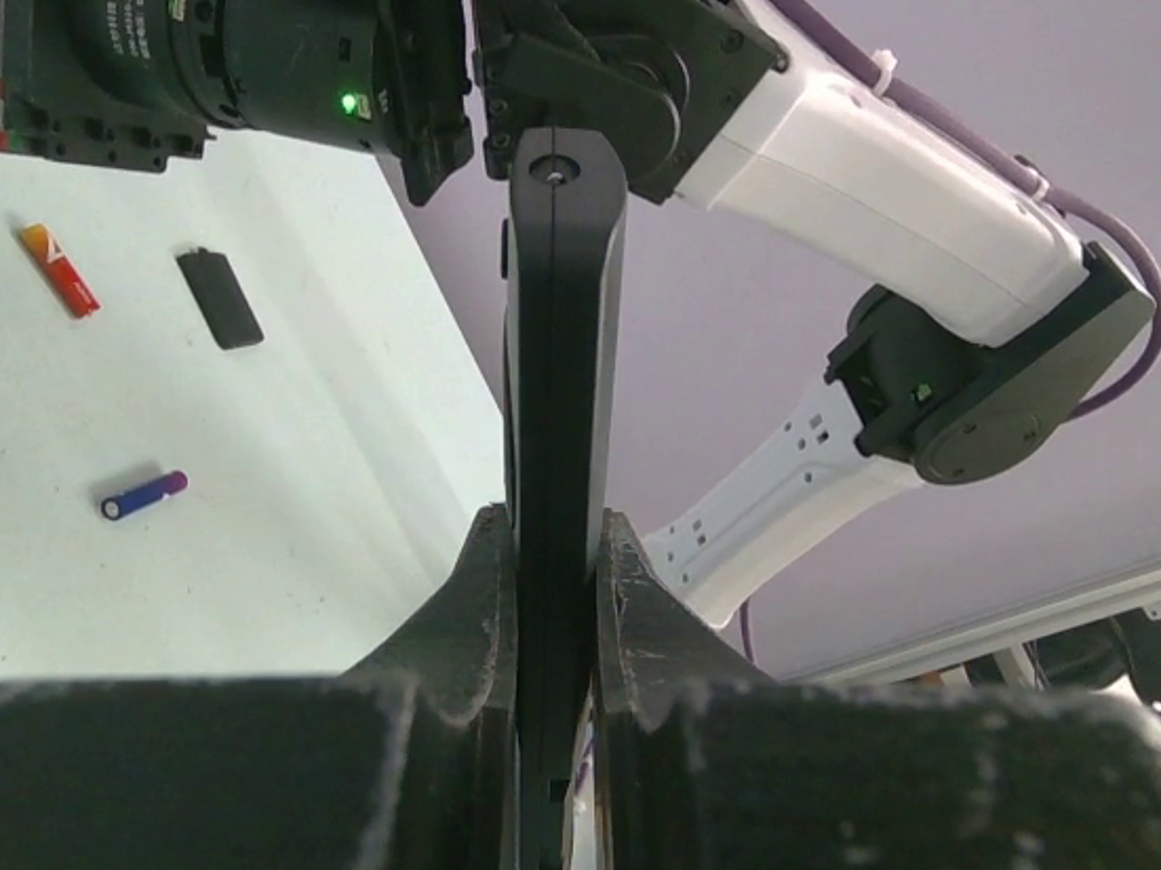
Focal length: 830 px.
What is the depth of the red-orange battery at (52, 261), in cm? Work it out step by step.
Real size ≈ 4.3 cm
Edge pixels: (30, 228), (89, 315)
Size in the image = √((89 - 30)² + (315 - 228)²) = 105 px
Depth = focal length × real size / size in the image = 830 × 4.3 / 105 = 34.0 cm
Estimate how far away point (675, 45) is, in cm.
22.4
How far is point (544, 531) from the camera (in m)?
0.11
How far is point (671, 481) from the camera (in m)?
0.87
